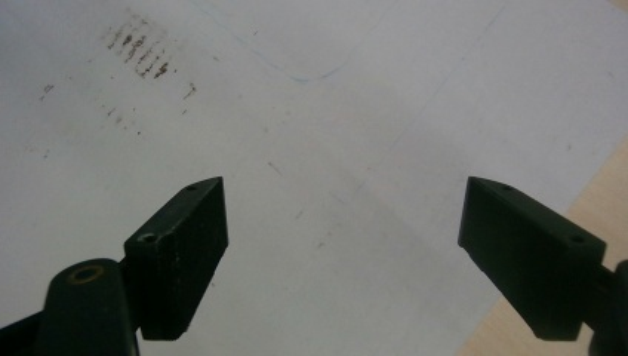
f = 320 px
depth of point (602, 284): 65mm.
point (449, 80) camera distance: 247mm.
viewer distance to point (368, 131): 246mm.
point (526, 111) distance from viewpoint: 238mm.
